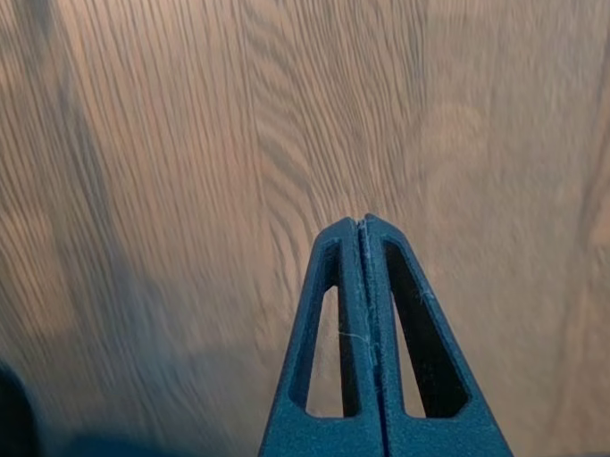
Can you tell how far pixel (504, 154) is from the camera? Answer: Roughly 0.431 meters from the viewpoint.
Give me the depth of pixel (576, 271). Answer: 0.470 meters or so.
Based on this photo, what's the distance between pixel (218, 348) and pixel (595, 429)? Answer: Looks like 0.373 meters.
How far is pixel (218, 348) from where the picture was taken? Answer: 0.516 meters or so.
Depth reading at pixel (438, 75)? Answer: Depth: 0.410 meters.
how far between pixel (313, 36) and pixel (438, 75) Answer: ~0.092 meters
Say whether pixel (595, 429) sits closer to the lens than pixel (313, 36) does. (Y/N) Answer: N.
